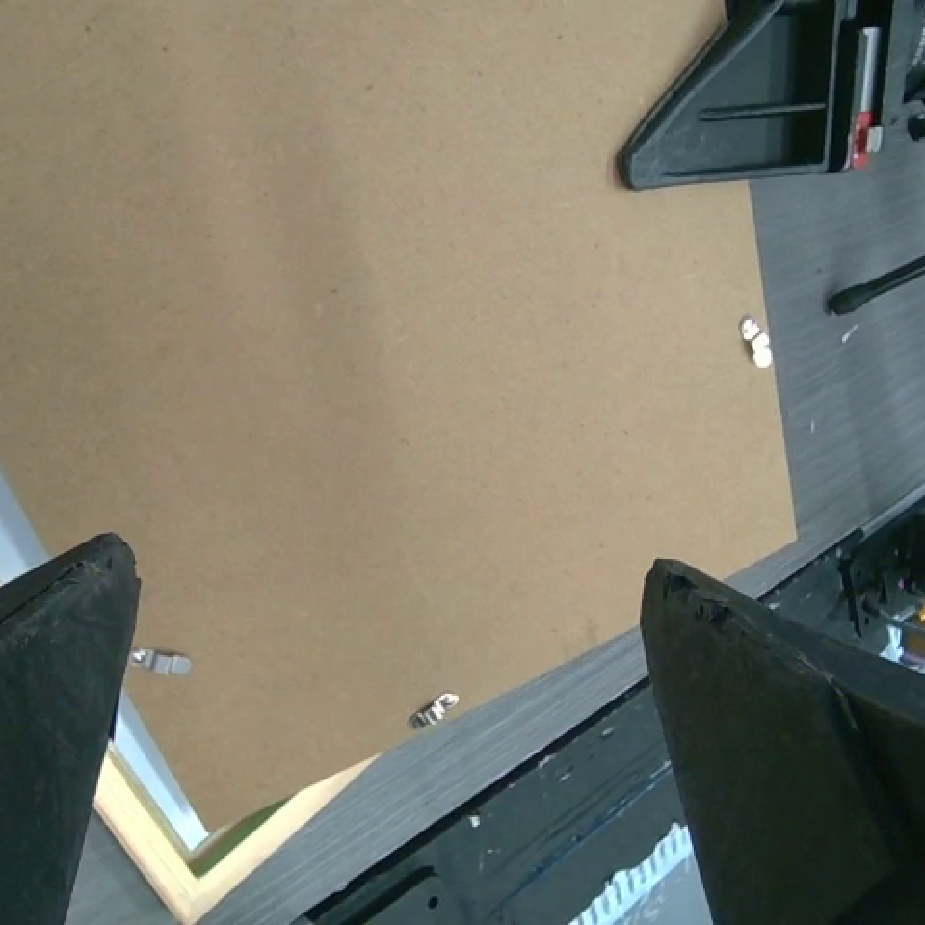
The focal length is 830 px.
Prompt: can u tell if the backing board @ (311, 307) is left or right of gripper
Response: left

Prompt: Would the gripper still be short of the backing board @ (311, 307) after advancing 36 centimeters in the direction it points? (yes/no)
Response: no

